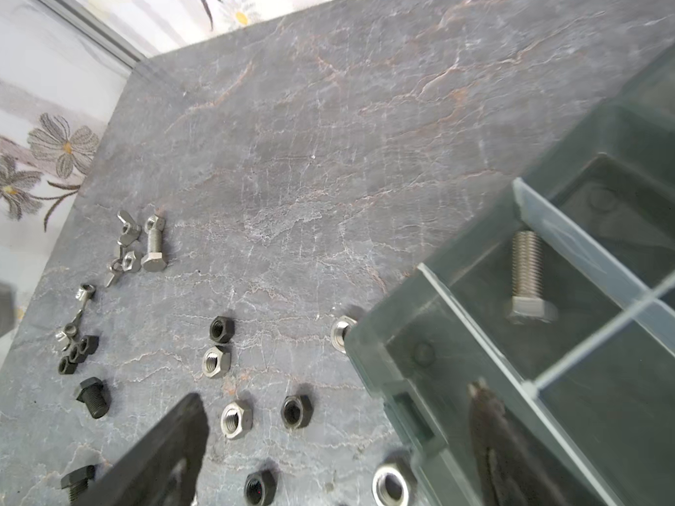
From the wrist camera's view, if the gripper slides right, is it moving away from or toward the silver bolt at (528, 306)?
Toward.

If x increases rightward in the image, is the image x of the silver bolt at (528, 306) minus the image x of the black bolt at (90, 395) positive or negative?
Positive.

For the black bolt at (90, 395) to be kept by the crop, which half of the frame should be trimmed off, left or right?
Right.

